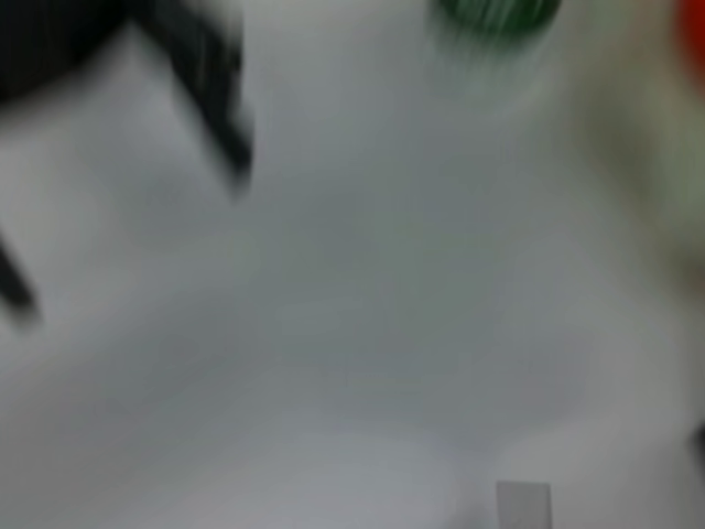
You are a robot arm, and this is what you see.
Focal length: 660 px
(1) does the spot at pixel <335, 139> sit closer to the lens than the spot at pixel <430, 453> does
(1) No
(2) Yes
Solution: 1
(2) Is the spot at pixel <51, 313> more than 12 cm from where the picture was taken?
(1) No
(2) Yes
Solution: 2
(3) How far is the spot at pixel <8, 229> from me, looking through this camera?
(1) 16.9 cm
(2) 29.9 cm
Solution: 2
(4) Can you tell how far the spot at pixel <67, 428> is from the camera?
(1) 49.8 cm
(2) 27.0 cm
Solution: 2
(5) Let me check the distance from the spot at pixel <335, 139> to the spot at pixel <687, 353>.
(1) 29.8 cm
(2) 17.4 cm
Solution: 2
(6) Compute the depth of the spot at pixel <687, 332> in camera coordinates.
(1) 6.3 cm
(2) 27.1 cm
(3) 13.1 cm
(4) 3.0 cm
Solution: 2
(7) Depth reading at the spot at pixel <687, 353>?
(1) 26.8 cm
(2) 59.9 cm
(3) 40.1 cm
(4) 18.0 cm
Solution: 1
